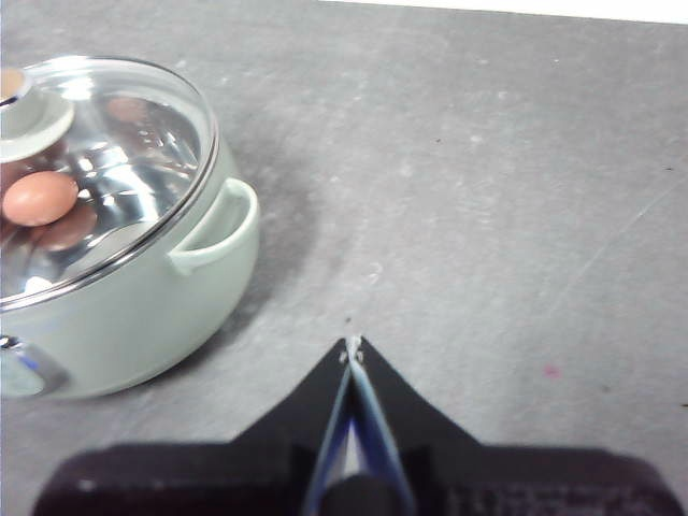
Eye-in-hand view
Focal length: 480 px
Estimate the real-world distance between the egg at <40, 198> and point <554, 126>. Give it in cm. 49.4 cm.
Range to point <317, 243>? Give it in cm. 45.0 cm.
Estimate depth: the egg at <40, 198>. Give it in cm. 39.7 cm.
Give me the range from the camera to point <49, 131>. Give it in cm. 30.2 cm.
Measure the straight-line distance from point <428, 431> to point <315, 444>. Give it in cm. 1.9 cm.
Work out how far point <12, 52> is from the camera's viewpoint. Give it in cm. 71.5 cm.
In this photo, does point <554, 126> lie less than 21 cm from the point the shot was taken from? No.
